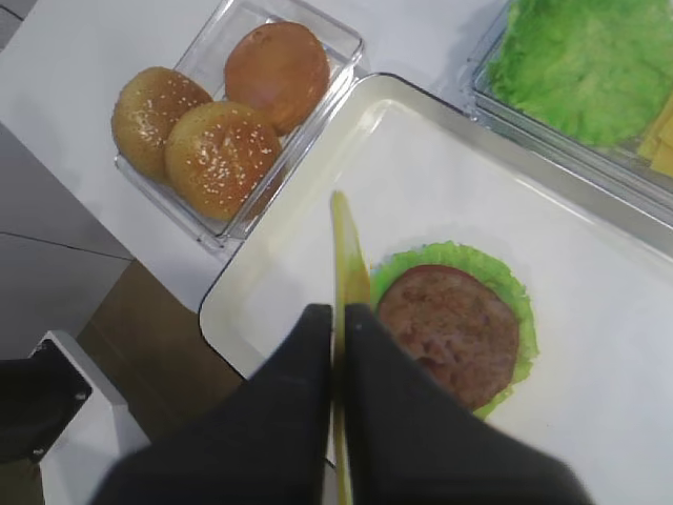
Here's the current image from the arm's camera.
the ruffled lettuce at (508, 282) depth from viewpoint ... 33.3 centimetres.
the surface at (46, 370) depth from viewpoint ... 50.0 centimetres.
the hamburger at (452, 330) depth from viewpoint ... 32.1 centimetres.
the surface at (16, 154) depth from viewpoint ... 104.0 centimetres.
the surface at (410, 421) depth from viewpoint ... 6.8 centimetres.
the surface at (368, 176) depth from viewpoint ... 40.7 centimetres.
